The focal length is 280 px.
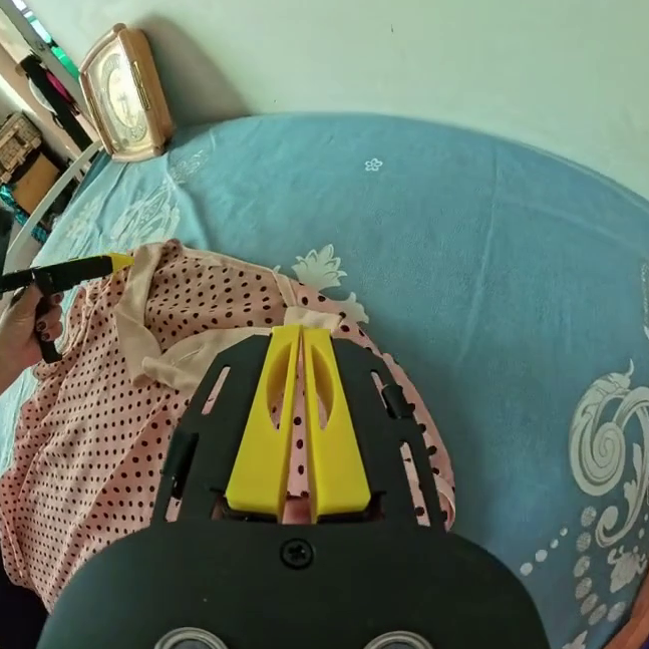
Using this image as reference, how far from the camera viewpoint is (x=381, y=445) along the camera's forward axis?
0.07m

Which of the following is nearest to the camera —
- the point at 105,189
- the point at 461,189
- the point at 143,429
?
the point at 143,429

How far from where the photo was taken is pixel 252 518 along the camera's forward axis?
2.14 inches

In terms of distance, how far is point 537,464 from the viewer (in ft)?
0.53

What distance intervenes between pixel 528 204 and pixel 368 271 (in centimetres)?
19.7

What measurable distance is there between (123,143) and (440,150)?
2.763 feet

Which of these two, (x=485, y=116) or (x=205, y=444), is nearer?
(x=205, y=444)

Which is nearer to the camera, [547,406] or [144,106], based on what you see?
[547,406]

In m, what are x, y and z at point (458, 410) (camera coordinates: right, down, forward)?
(0.103, 0.063, 0.194)

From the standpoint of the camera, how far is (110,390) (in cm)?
25.6

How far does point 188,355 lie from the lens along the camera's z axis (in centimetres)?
24.4

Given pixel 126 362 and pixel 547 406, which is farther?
pixel 126 362

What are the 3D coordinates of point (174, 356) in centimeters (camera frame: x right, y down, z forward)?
(-14.6, 3.0, 24.7)

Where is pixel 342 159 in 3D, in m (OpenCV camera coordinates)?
(0.027, -0.217, 0.338)

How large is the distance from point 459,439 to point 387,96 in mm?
474

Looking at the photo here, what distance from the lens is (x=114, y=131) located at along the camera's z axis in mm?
568

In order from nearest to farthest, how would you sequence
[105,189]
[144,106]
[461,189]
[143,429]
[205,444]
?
1. [205,444]
2. [143,429]
3. [461,189]
4. [144,106]
5. [105,189]

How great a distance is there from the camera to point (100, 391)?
0.26 meters

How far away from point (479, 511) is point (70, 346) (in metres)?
0.51

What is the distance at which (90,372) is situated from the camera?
0.905 feet

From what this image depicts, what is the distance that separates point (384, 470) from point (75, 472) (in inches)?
14.71

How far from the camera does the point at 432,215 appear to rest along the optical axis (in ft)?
0.88

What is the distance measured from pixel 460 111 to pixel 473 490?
46.2 centimetres
